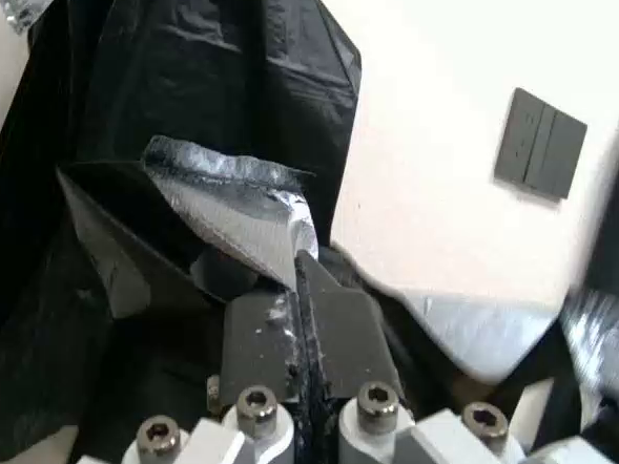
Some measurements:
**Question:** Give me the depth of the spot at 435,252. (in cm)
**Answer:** 67.4 centimeters

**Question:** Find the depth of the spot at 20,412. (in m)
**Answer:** 0.371 meters

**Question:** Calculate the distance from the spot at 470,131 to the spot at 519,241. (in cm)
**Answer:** 17.6 centimeters

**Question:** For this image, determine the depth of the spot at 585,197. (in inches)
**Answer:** 32.3 inches

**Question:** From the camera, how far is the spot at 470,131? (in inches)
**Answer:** 26.1 inches

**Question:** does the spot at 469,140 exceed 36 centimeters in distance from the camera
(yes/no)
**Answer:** yes

